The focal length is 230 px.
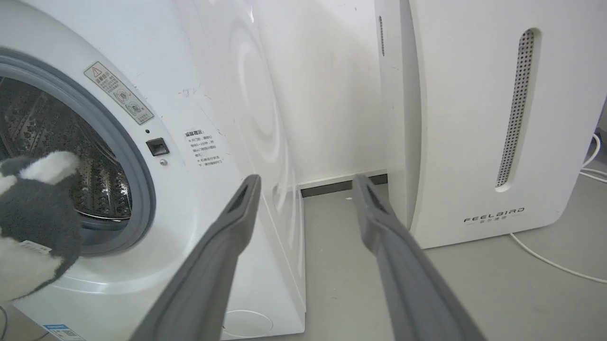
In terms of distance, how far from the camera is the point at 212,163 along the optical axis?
28.7 centimetres

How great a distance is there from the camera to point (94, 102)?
272 mm

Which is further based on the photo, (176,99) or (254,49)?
(254,49)

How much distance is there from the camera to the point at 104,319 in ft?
1.526

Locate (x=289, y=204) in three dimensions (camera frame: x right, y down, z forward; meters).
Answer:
(-0.034, 0.093, 0.588)

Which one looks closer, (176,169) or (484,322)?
(176,169)

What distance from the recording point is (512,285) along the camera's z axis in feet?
1.603

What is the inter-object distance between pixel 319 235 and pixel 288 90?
479 millimetres

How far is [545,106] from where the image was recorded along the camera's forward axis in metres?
0.404

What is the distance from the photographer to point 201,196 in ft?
1.021

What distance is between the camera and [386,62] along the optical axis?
499mm

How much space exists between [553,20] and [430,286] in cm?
52.3

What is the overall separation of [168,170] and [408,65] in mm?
430

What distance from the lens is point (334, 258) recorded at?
662mm

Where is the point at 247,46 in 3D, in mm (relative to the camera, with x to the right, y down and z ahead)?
(-114, -250, 477)

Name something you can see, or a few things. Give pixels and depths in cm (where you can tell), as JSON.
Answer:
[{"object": "white FEELBIRD appliance", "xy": [474, 118], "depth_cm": 41.4}, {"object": "white cord", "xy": [545, 258]}]

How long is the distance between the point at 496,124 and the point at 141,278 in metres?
0.710

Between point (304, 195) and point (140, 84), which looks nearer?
point (140, 84)
